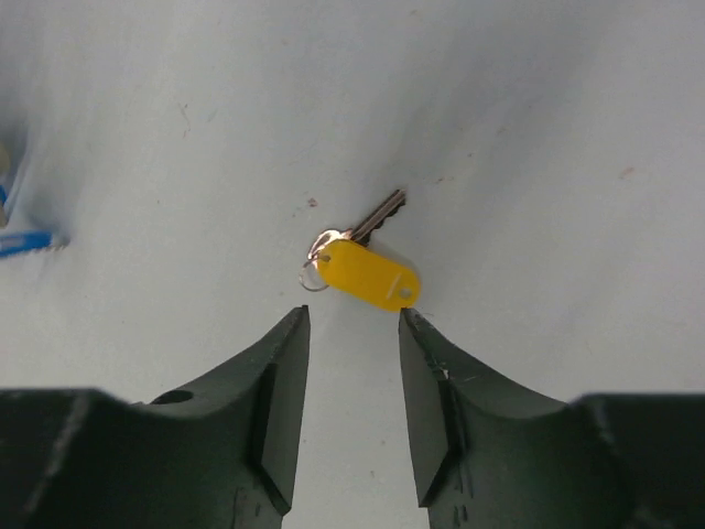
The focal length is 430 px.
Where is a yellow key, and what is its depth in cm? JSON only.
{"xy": [348, 267], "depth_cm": 19.4}
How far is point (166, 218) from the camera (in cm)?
20.6
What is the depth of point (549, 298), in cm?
19.8
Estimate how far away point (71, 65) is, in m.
0.192
